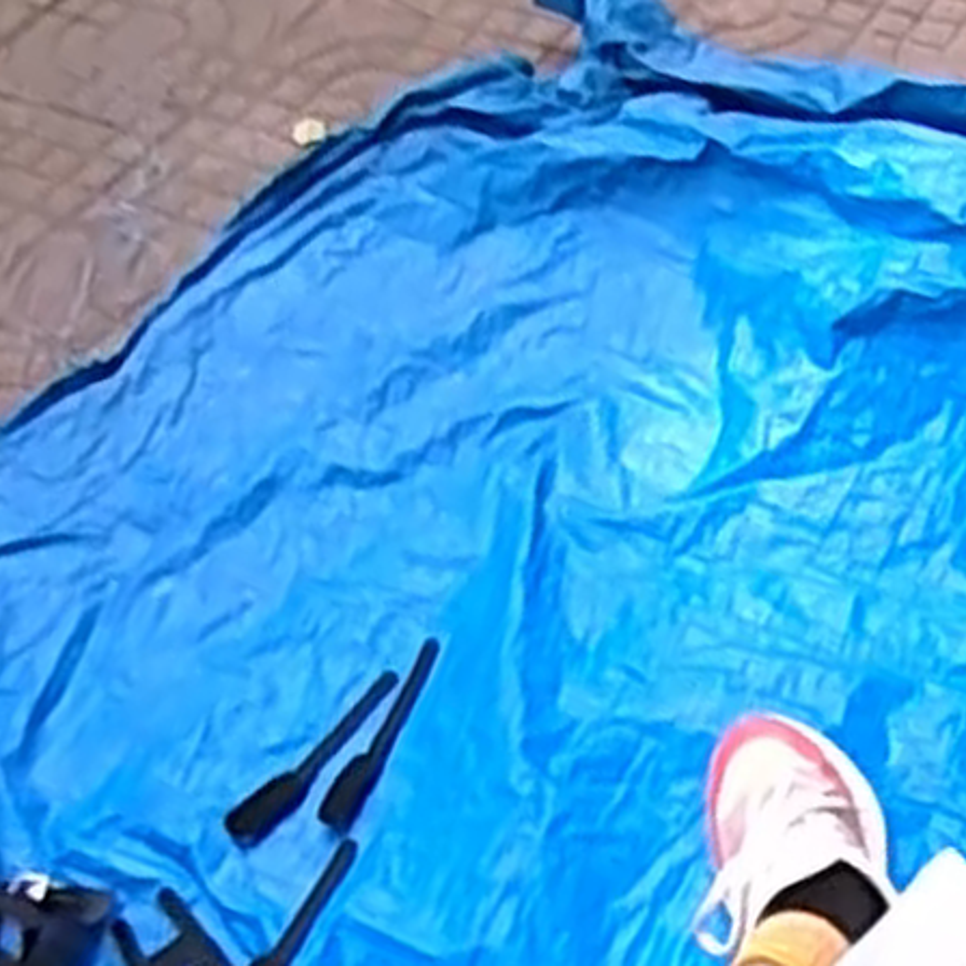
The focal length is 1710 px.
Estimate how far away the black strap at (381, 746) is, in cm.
104.2
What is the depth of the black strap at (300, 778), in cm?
103.7
